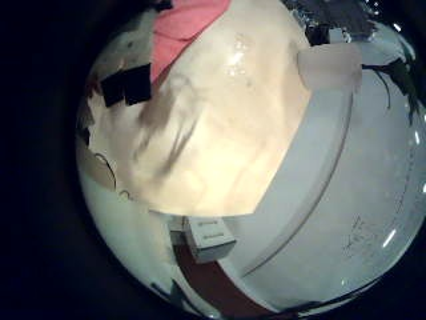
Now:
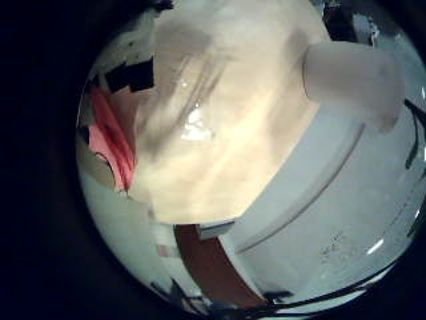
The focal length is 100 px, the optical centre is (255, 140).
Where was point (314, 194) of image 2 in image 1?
[318, 193]
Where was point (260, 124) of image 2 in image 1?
[275, 94]
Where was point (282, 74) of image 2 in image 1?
[287, 66]
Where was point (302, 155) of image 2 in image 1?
[299, 158]
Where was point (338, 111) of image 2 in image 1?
[324, 116]
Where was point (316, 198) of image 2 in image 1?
[320, 197]
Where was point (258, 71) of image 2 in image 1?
[275, 60]
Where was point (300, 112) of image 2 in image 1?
[298, 97]
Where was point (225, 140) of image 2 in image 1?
[254, 95]
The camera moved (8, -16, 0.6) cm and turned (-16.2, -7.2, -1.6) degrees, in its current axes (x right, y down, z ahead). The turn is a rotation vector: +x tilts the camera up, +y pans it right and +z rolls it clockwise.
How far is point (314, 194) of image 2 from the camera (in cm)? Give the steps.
In image 1: (318, 193)
Lens distortion: too large to triangulate
Depth by eye ~ 57.6 cm
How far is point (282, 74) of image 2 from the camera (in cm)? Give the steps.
In image 1: (287, 66)
Lens distortion: too large to triangulate
Depth by eye ~ 16.3 cm
